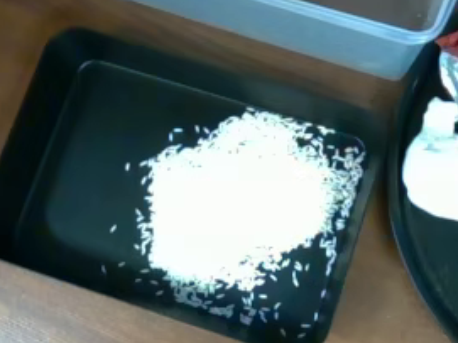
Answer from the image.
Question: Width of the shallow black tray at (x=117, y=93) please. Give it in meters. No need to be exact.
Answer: ~0.19 meters

